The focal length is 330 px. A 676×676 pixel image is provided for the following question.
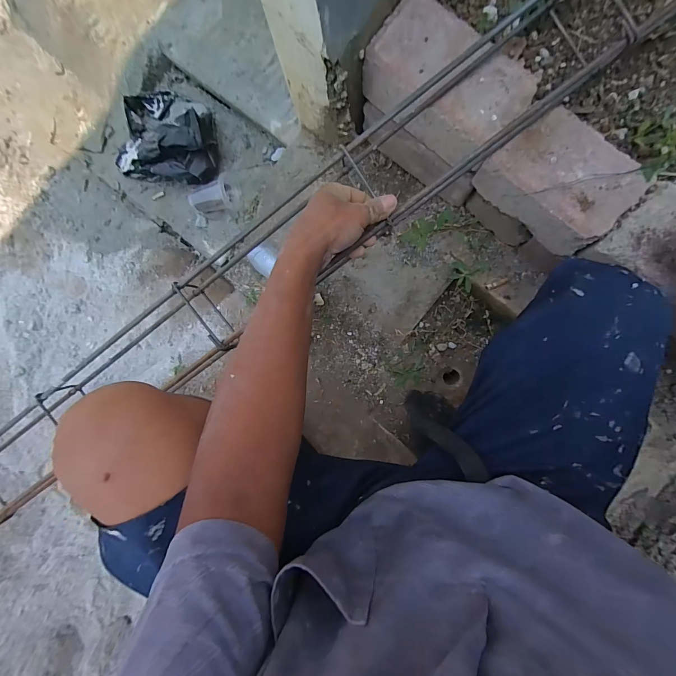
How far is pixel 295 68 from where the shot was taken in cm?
44.2

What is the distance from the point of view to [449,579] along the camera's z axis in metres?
0.225

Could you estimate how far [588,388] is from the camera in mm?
316

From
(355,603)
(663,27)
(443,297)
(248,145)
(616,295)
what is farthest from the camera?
(248,145)

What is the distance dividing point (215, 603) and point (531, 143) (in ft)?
1.782

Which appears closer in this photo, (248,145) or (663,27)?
(663,27)

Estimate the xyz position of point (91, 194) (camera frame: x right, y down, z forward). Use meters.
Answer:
(-0.547, -0.319, 0.737)

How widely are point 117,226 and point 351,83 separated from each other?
58.9cm

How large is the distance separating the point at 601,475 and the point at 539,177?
0.343 m

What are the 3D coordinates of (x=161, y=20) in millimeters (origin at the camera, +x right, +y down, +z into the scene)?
(-349, -628, 657)

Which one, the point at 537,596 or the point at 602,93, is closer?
the point at 537,596

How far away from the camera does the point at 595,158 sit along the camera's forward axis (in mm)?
399

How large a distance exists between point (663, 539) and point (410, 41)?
75.3cm

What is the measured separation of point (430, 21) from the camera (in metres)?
0.412

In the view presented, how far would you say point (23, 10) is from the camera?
0.717m

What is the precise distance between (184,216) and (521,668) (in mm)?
821

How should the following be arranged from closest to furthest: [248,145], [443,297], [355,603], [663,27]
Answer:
[355,603]
[663,27]
[443,297]
[248,145]

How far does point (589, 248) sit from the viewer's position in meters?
0.425

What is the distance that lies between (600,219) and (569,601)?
403mm

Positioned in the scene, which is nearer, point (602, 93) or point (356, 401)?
point (602, 93)

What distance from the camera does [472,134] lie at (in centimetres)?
41.2

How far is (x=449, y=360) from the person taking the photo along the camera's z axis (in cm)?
64.6

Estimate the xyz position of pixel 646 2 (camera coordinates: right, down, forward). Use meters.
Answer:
(0.364, -0.397, 0.392)
